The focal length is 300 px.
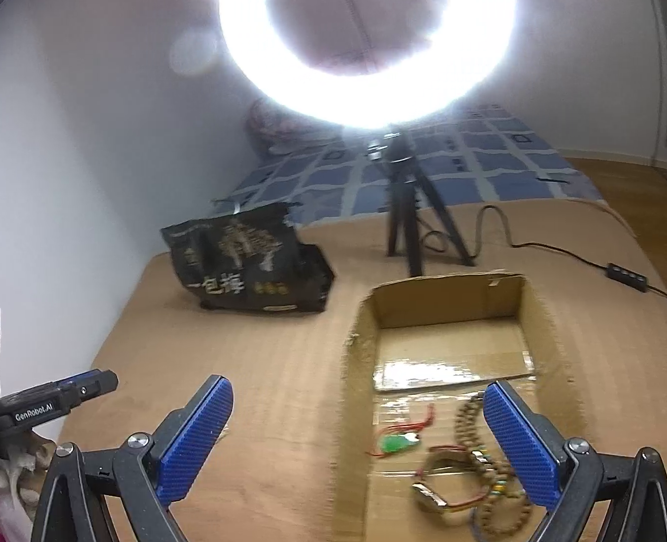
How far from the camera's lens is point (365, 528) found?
0.172 metres

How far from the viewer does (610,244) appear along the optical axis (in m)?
0.315

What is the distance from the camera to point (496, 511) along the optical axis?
0.148m

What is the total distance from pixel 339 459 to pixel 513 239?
0.375 meters

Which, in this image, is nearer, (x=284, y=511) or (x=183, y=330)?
(x=284, y=511)

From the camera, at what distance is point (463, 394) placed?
241mm

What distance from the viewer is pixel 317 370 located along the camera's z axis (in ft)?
1.042

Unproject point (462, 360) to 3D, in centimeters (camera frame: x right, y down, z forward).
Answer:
(12.5, 8.7, 26.6)

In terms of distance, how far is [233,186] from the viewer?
3.230 feet

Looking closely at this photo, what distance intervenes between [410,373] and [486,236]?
25.5 centimetres

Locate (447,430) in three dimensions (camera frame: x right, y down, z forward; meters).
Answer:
(0.096, 0.137, 0.221)

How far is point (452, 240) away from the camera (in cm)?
35.8

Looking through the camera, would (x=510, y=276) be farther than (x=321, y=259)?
No

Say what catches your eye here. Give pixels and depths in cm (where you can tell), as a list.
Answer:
- green charm [397,441]: 22.5 cm
- watch [439,490]
- cardboard box [535,312]: 23.3 cm

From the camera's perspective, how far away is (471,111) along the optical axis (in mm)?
1049

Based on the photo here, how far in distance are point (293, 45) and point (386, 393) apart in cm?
34.9

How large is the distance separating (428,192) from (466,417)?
0.229 m

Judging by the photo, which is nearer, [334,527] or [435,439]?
[334,527]
